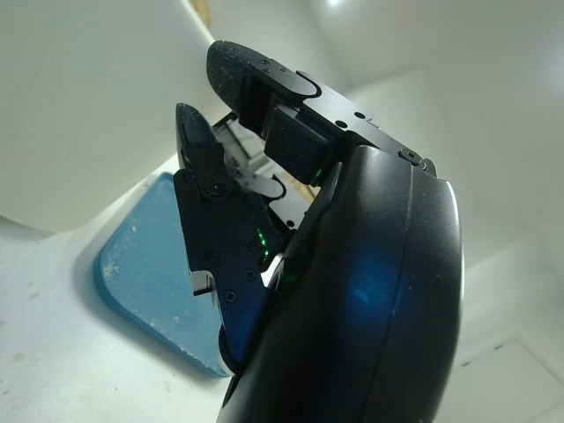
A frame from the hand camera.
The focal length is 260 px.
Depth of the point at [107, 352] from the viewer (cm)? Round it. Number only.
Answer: 16
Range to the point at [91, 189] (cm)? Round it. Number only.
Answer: 18
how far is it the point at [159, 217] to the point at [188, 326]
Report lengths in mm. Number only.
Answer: 113
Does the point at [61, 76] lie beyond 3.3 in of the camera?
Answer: Yes
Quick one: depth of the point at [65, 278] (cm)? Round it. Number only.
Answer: 17
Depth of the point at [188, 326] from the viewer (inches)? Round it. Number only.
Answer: 9
